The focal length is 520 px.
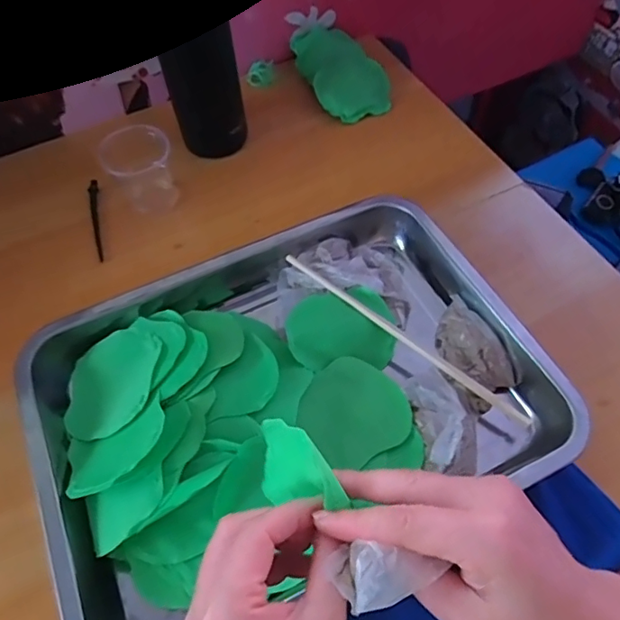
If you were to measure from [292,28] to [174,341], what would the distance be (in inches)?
18.78

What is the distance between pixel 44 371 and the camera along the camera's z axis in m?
0.404

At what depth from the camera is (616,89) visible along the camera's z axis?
3.199ft

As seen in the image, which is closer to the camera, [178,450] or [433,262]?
[178,450]

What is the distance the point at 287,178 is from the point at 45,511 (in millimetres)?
379

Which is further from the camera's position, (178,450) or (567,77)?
(567,77)

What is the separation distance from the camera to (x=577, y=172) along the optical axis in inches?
27.19

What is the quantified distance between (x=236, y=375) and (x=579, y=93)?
3.357 feet

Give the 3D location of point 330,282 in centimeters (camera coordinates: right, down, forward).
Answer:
(1.7, -2.3, 44.2)

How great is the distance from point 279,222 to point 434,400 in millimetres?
238

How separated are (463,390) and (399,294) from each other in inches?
4.06

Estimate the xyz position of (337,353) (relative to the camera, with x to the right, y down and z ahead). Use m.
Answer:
(0.021, 0.034, 0.408)

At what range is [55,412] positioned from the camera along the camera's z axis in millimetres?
398

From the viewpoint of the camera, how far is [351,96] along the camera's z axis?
615 millimetres

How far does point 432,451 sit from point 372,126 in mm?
393

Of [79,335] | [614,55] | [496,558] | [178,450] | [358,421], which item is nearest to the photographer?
[496,558]

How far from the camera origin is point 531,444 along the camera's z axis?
374mm

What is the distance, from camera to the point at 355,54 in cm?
64.7

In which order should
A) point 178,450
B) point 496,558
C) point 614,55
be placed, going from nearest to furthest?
point 496,558, point 178,450, point 614,55

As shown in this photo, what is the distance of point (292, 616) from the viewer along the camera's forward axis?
0.223m

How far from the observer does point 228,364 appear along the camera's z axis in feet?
1.263

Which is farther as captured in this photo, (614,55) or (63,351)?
(614,55)

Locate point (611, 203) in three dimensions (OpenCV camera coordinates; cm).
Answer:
(36.5, -12.9, 63.2)
